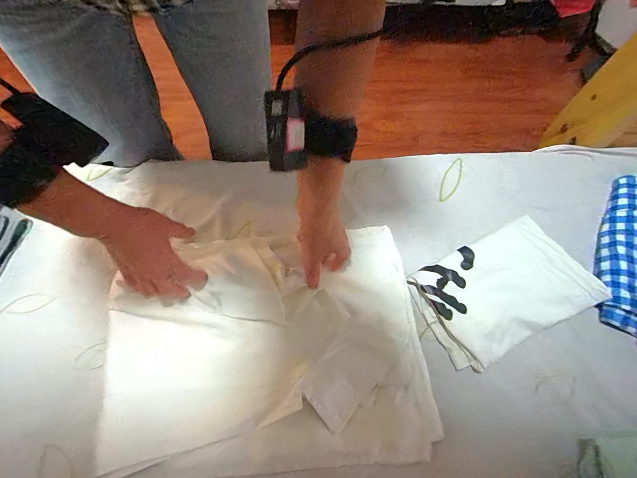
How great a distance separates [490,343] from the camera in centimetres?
36.6

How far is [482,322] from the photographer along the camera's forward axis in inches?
14.76

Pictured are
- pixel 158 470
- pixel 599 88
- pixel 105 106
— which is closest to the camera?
pixel 158 470

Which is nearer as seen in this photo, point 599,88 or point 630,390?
point 630,390

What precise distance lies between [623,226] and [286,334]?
1.521 feet

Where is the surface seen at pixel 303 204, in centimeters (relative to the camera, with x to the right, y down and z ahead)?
(-1.7, -3.8, 32.9)

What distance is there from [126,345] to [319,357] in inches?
9.61

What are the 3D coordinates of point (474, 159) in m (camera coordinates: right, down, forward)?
(0.260, -0.133, 0.507)

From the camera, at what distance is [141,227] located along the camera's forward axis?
327 millimetres

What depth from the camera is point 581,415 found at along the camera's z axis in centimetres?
33.5

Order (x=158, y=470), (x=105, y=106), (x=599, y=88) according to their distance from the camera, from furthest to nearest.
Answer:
(x=599, y=88) > (x=105, y=106) > (x=158, y=470)

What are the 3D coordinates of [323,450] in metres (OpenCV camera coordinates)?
(0.005, 0.232, 0.332)

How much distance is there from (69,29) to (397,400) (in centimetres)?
56.2

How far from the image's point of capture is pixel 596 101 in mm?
471

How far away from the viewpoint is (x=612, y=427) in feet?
1.064

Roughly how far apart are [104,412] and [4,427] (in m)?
0.135

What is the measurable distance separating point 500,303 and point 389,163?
27.0 cm

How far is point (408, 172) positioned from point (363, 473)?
418 mm

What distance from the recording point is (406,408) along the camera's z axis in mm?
348

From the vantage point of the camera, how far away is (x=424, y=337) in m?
0.387

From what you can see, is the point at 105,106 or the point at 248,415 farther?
the point at 105,106

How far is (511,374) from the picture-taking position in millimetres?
356

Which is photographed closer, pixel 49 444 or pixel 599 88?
pixel 49 444
